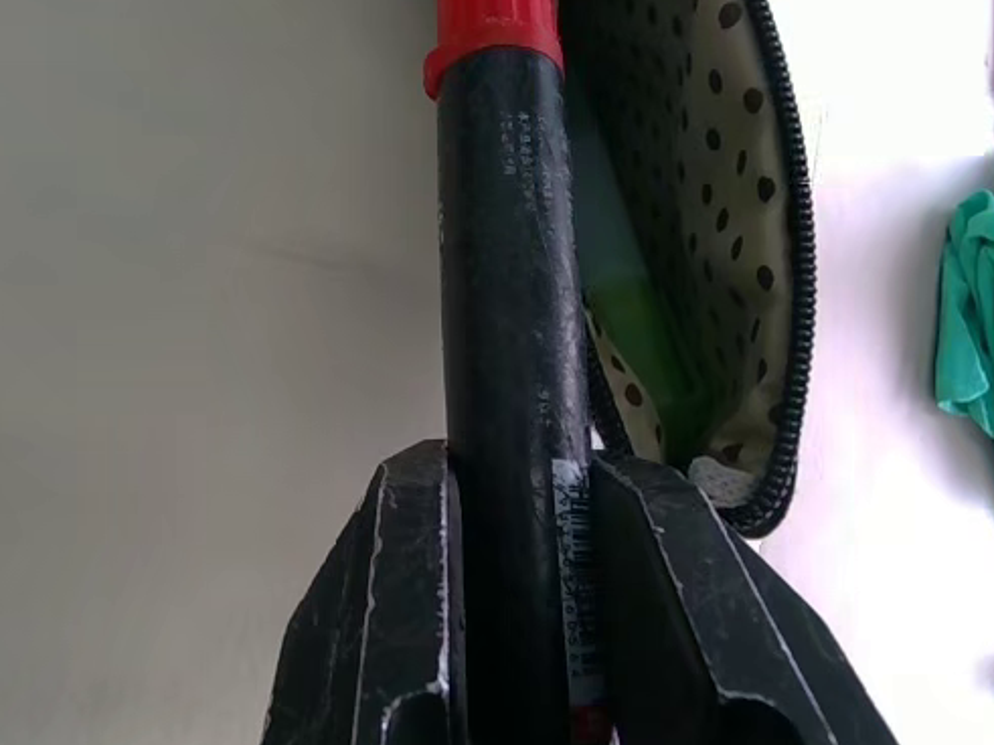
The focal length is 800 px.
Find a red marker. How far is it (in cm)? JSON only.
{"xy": [505, 302], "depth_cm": 9.6}
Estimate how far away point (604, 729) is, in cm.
8.3
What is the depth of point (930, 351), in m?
0.358
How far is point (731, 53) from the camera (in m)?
0.134
